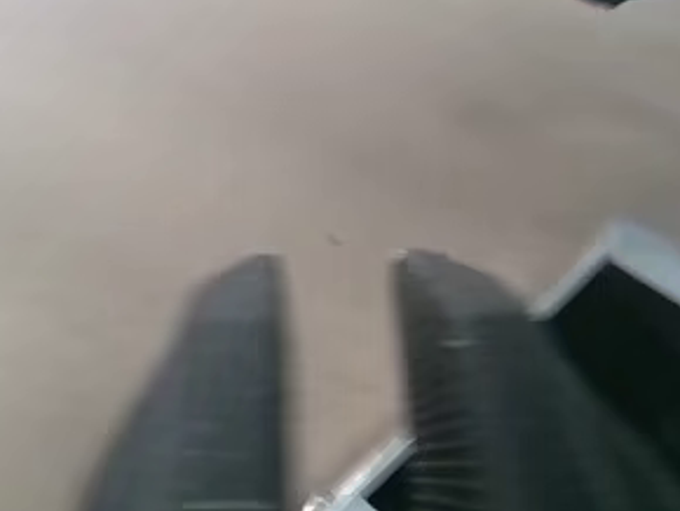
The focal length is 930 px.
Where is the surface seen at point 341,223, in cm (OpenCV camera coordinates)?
(0.0, -0.6, 18.6)

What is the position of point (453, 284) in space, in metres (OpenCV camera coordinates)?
(0.010, 0.003, 0.084)

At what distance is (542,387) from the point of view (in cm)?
7.3

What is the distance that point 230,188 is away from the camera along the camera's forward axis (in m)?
0.19

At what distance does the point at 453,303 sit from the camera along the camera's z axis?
0.265 feet

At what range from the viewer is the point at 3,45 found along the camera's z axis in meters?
0.21

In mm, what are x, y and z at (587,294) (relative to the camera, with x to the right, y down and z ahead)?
(46, 7, 178)

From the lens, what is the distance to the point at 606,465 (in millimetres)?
68

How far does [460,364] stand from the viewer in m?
0.07

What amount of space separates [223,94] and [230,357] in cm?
14.5

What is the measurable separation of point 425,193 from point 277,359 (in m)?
0.13

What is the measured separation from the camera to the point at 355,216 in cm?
18.8

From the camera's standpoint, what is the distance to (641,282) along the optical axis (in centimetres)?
18.2

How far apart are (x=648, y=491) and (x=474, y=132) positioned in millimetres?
164

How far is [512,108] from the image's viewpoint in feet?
0.78
